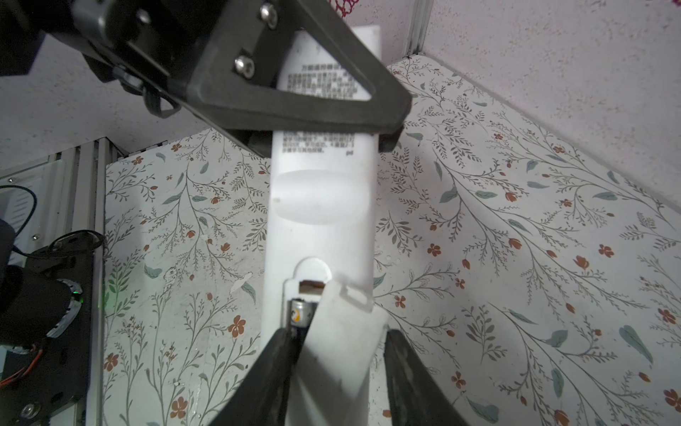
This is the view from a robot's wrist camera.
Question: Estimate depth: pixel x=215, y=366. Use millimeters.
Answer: 243mm

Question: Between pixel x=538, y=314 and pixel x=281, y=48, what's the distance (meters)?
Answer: 0.339m

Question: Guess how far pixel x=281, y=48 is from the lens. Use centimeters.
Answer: 10.2cm

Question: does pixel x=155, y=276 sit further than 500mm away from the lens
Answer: no

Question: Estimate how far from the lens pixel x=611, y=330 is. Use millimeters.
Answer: 250mm

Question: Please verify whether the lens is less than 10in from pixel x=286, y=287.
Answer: yes

